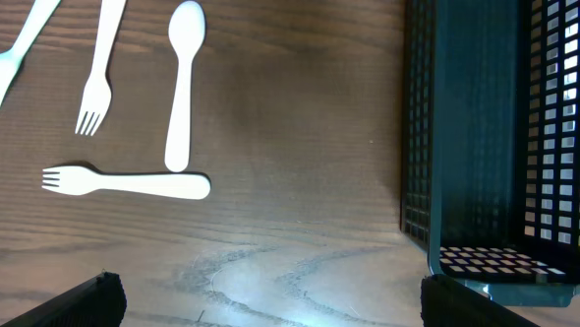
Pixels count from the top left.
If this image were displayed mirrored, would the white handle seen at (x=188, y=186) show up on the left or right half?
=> right
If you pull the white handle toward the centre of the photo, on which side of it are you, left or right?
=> right
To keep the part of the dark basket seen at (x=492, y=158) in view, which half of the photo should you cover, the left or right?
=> left
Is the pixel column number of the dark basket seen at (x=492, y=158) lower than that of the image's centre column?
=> no
